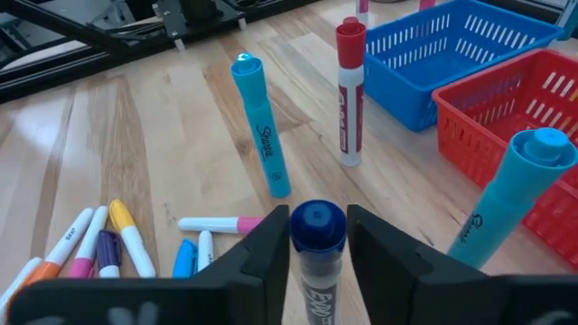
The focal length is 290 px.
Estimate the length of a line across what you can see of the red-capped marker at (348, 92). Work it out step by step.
Physical span ~ 1.6 cm
Opposite edges: (339, 92), (362, 92)
Span in pixels = 362 - 339 = 23 px
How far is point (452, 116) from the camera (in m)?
0.202
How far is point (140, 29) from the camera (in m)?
0.491
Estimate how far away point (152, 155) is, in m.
0.301
